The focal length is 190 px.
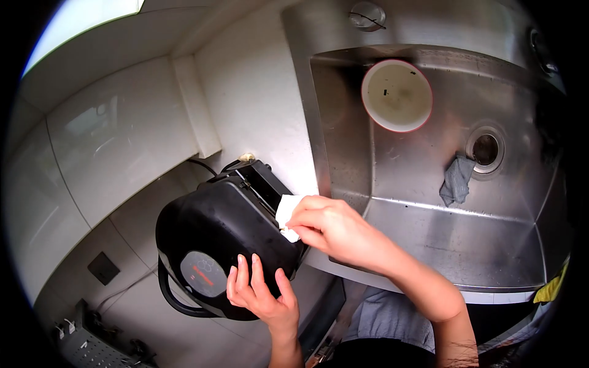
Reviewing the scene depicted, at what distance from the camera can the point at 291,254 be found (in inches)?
10.42

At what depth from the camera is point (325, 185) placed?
0.909 feet

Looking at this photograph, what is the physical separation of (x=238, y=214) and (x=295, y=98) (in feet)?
0.590

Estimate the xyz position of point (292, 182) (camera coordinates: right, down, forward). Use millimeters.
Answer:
(4, 2, 319)

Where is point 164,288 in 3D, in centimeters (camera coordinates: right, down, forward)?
(-33.0, 28.1, 35.3)

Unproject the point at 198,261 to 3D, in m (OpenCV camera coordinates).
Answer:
(-0.165, 0.144, 0.287)

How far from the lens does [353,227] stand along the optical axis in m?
0.205

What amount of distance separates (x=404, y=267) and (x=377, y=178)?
28.9 cm

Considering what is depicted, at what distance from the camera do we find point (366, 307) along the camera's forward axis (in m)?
0.400

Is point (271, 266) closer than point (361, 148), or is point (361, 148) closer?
point (271, 266)

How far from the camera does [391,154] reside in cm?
38.7

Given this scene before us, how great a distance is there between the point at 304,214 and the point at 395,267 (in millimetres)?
135

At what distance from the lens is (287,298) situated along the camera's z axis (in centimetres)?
25.1

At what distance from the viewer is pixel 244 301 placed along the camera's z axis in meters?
0.236

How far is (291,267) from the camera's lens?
0.891ft

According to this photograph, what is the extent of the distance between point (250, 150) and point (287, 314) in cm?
28.6

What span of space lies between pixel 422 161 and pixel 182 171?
639 mm

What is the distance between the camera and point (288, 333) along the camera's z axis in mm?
243

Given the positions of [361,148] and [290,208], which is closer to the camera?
[290,208]

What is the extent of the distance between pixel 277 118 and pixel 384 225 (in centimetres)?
33.3
